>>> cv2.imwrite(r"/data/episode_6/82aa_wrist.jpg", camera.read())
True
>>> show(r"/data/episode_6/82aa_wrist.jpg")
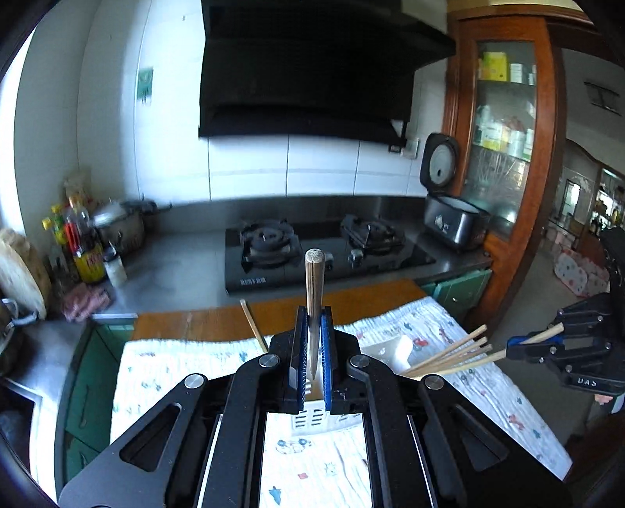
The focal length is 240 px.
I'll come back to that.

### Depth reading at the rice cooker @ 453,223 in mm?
902mm

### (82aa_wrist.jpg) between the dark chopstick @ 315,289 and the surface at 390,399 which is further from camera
The dark chopstick @ 315,289

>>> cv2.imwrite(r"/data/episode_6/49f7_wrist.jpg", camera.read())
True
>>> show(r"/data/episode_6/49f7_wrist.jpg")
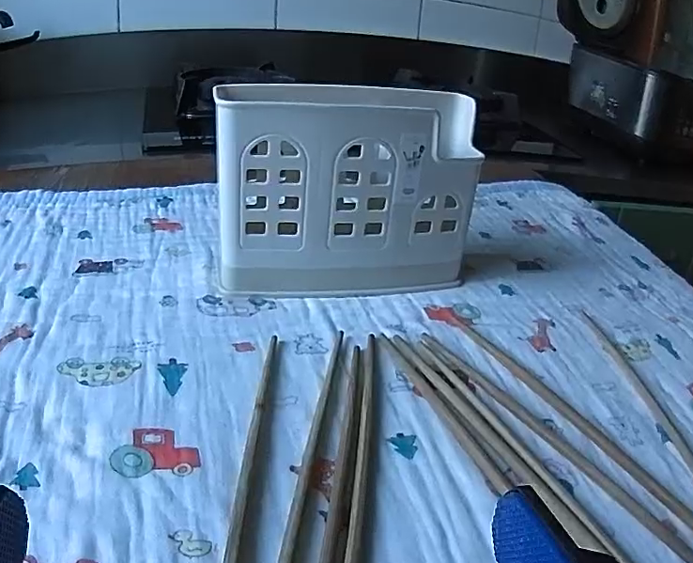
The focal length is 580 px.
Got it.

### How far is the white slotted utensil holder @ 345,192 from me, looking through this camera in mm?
394mm

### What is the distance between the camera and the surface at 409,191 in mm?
407mm

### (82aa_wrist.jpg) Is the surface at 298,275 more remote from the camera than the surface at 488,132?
No

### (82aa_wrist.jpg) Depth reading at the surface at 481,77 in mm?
775mm

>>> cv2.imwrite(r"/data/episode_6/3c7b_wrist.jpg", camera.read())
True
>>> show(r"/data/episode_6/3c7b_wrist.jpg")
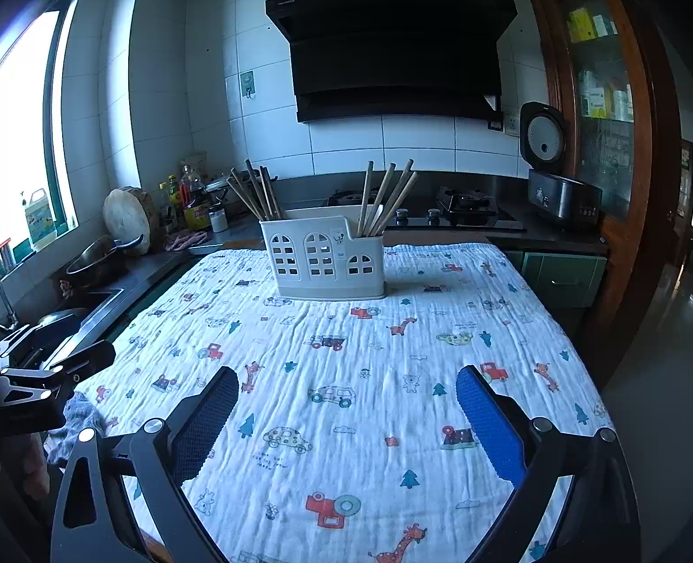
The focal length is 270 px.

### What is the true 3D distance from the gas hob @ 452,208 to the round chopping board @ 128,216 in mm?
1223mm

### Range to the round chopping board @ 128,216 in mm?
782mm

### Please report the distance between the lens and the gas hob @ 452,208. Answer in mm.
909mm

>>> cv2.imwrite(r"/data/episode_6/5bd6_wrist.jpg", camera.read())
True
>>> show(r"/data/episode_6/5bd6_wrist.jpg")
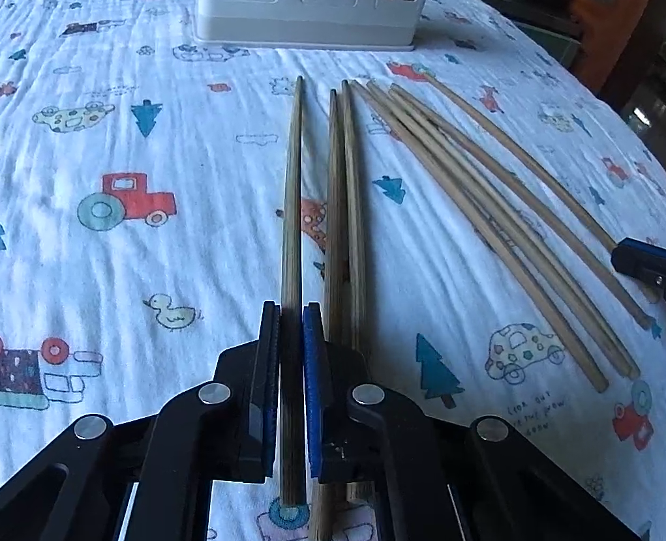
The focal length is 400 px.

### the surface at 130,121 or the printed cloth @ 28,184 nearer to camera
The printed cloth @ 28,184

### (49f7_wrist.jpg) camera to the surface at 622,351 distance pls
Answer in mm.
408mm

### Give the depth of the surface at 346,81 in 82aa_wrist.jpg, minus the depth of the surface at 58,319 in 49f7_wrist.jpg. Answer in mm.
397mm

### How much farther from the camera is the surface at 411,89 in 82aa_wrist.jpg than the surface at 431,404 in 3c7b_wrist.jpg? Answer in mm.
587mm

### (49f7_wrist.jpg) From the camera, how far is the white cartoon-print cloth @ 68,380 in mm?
311mm

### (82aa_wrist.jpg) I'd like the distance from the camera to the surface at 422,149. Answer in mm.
1122mm

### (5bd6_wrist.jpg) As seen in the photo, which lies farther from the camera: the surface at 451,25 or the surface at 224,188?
The surface at 451,25

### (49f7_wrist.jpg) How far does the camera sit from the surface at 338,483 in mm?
268mm

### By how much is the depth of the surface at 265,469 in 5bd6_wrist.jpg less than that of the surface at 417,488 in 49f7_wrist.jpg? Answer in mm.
210mm

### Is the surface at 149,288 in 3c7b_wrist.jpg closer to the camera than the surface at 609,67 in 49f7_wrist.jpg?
Yes

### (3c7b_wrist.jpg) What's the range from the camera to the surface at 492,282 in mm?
464mm

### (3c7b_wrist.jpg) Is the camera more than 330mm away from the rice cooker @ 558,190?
Yes

